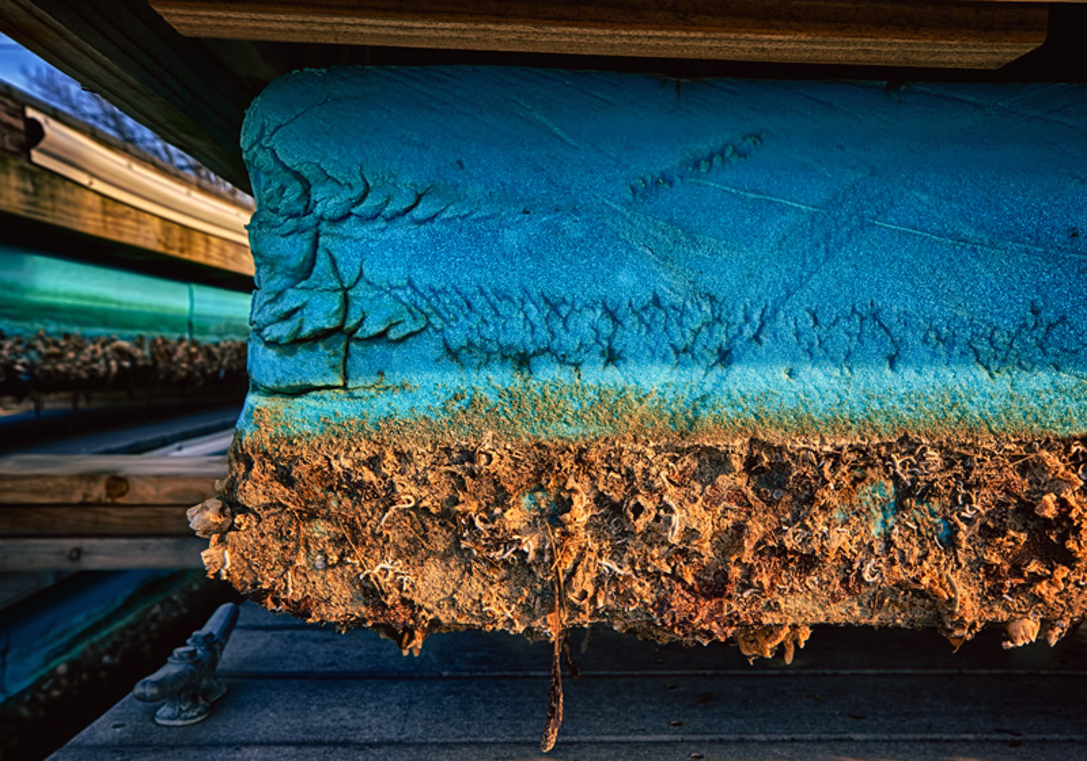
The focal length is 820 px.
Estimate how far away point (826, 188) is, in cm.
82.1
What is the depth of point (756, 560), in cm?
79.7
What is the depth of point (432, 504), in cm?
78.9
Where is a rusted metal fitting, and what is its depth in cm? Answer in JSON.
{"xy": [190, 674], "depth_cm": 103.0}
